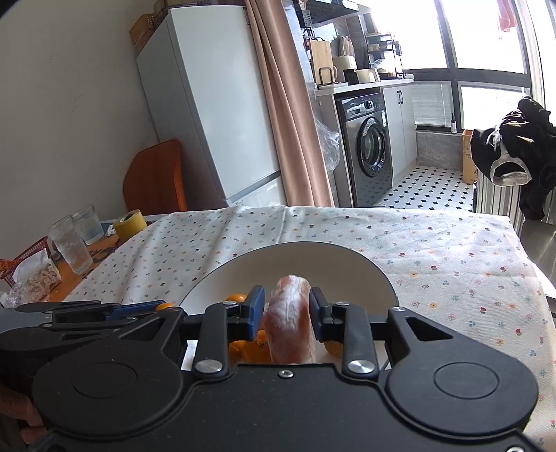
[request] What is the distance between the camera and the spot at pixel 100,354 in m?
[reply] 0.05 metres.
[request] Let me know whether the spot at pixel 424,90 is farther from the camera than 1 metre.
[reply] yes
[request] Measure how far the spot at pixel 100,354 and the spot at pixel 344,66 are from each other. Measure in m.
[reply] About 2.20 metres apart.
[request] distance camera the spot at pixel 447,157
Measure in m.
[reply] The depth is 2.11 metres.
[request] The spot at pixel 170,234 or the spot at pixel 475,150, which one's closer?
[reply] It's the spot at pixel 170,234.
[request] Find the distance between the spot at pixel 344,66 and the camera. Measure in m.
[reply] Approximately 1.73 metres.
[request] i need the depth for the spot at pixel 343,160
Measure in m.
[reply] I'd say 1.55 metres.
